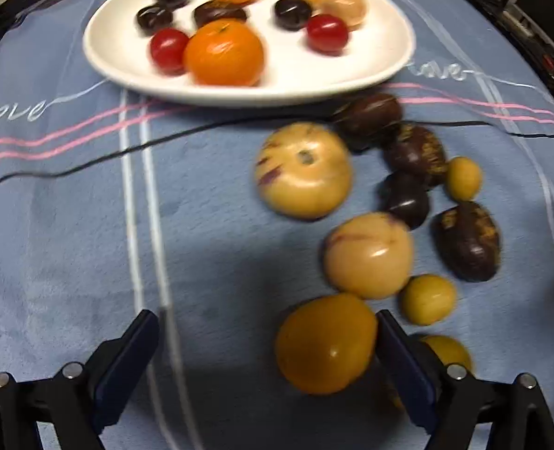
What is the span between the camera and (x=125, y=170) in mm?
142

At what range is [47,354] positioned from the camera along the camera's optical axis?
0.326 feet

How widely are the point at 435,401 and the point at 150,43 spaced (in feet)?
0.718

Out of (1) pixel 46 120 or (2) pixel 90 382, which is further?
(1) pixel 46 120

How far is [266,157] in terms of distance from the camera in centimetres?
12.3

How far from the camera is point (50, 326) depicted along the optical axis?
0.344 ft

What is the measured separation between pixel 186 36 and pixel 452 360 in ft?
0.731

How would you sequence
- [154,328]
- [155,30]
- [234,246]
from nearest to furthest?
[154,328]
[234,246]
[155,30]

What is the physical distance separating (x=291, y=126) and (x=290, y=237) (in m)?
0.054

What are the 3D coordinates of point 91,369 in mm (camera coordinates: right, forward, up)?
(-55, 64, -43)

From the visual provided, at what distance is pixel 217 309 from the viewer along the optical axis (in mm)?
123

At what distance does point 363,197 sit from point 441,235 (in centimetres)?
4.9

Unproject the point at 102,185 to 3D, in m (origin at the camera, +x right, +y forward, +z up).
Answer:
(-0.097, 0.137, 0.023)

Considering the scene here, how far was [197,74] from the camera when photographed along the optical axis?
132mm

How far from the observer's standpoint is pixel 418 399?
67mm

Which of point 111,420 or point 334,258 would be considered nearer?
point 111,420

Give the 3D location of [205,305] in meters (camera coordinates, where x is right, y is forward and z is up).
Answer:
(-0.032, 0.123, -0.037)

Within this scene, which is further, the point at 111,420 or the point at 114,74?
the point at 114,74

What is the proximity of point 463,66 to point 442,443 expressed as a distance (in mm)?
309

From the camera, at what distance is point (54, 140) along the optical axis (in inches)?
5.61

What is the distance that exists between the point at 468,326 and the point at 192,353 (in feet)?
0.479

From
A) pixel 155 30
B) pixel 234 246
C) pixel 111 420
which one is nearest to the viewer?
pixel 111 420

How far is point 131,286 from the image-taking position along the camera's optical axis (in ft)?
0.399
